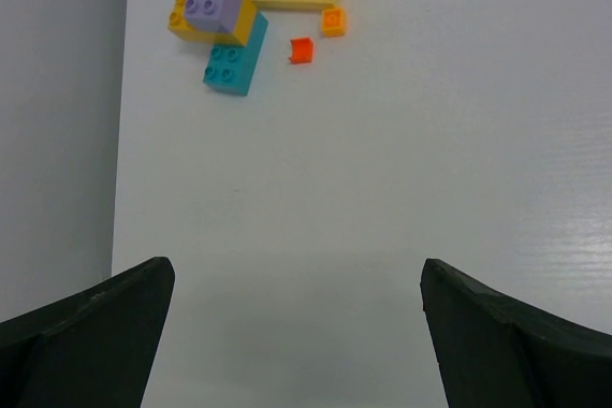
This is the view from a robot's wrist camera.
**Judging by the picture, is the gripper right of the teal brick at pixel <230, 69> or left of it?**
right

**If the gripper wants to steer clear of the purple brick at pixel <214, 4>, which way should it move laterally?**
right

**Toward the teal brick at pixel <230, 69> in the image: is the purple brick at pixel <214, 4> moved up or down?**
down

